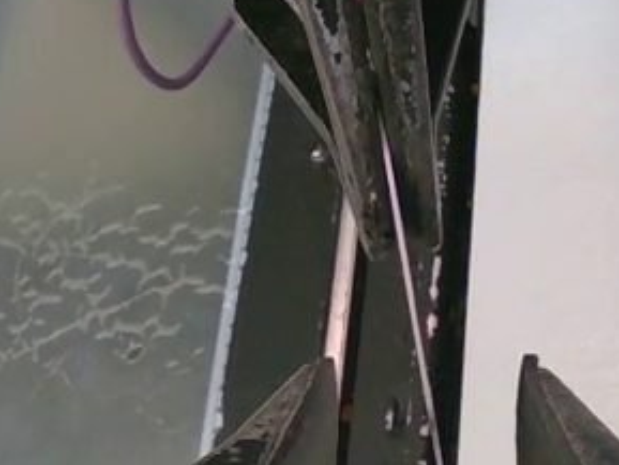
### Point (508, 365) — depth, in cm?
Somewhere near 38 centimeters.

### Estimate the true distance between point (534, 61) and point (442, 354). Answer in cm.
Approximately 15 centimeters.

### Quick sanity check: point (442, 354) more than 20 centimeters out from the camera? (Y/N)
Y

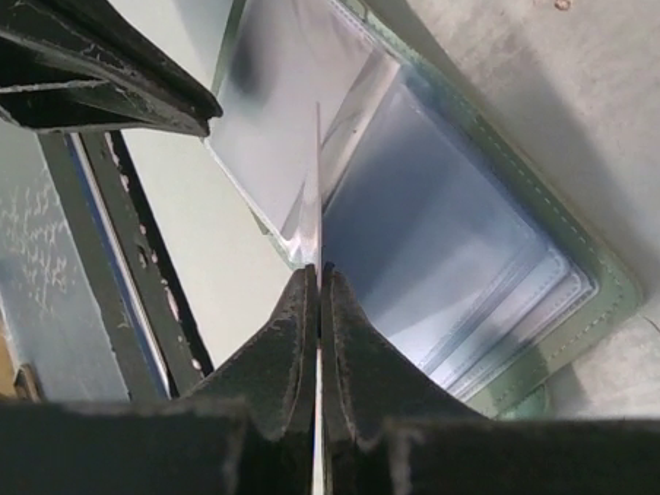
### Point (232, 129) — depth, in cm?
Somewhere near 23 centimeters.

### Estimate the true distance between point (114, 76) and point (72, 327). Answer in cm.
Approximately 37 centimeters.

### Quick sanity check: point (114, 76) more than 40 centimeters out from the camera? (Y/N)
N

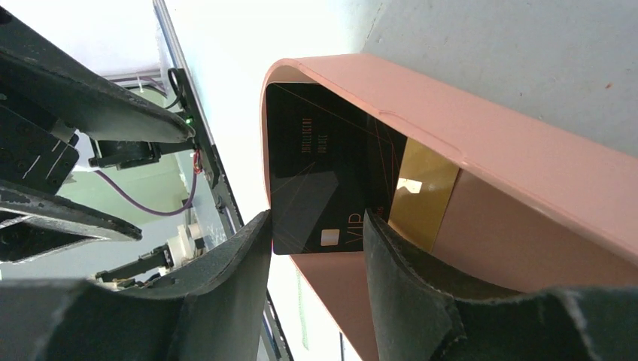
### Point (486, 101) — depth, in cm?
Somewhere near 10 centimeters.

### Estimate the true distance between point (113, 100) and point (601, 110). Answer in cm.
Approximately 16 centimeters.

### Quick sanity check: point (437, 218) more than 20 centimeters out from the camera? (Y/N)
N

